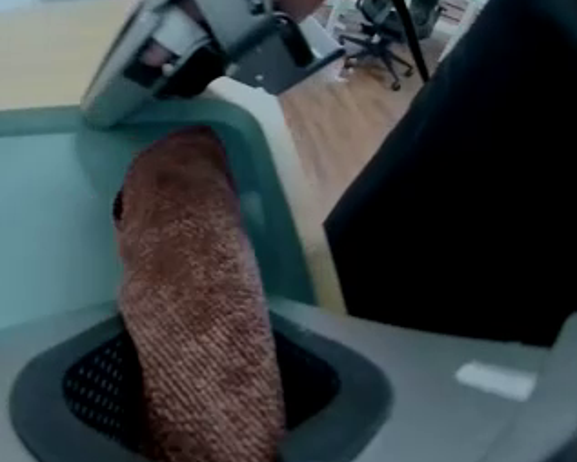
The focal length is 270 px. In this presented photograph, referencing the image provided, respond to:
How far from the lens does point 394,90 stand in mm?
1951

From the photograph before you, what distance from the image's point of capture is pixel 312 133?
1407 mm

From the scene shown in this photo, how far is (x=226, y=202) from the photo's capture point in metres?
0.101

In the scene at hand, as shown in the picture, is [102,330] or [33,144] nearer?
[102,330]

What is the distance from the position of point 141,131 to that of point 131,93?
0.044m

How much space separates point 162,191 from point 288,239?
0.285ft

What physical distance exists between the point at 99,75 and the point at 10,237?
11.4 cm

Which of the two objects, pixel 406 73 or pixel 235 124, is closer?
pixel 235 124

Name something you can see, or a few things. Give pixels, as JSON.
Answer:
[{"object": "cloth", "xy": [192, 306]}]

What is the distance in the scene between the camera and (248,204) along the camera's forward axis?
0.171 meters

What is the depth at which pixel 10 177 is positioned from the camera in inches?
4.52

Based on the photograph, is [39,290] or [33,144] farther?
[33,144]

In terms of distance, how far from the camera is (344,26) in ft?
7.161

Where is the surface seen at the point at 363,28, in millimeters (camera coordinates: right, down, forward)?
(767, -1689, 2049)

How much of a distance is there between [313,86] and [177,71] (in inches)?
68.37

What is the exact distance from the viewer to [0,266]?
9.7 centimetres

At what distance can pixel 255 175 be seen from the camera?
7.18 inches

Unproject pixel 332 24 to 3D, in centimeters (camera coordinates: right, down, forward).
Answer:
(48.7, -170.7, 199.4)
